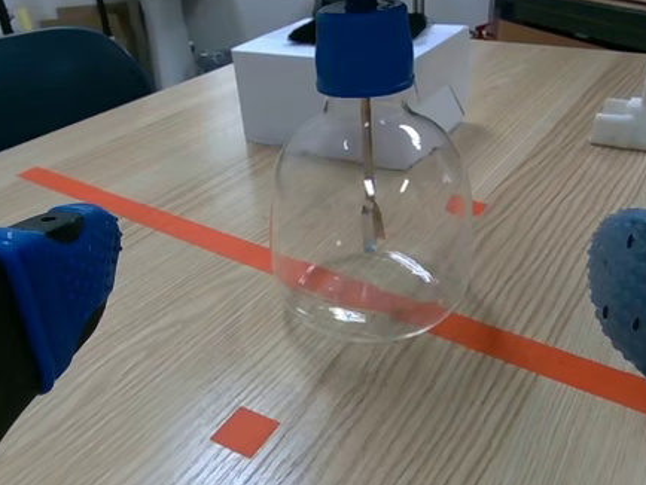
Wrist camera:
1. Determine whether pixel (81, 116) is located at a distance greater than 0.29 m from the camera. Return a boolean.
true
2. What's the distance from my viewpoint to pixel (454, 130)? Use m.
roughly 0.485 m
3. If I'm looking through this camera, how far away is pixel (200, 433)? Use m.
roughly 0.228 m
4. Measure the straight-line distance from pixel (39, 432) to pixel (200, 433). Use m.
roughly 0.067 m
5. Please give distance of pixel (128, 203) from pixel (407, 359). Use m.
roughly 0.238 m
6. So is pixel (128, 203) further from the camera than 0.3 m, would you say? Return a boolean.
true
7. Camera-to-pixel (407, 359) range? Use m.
roughly 0.259 m
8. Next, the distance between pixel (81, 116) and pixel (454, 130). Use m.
roughly 0.383 m
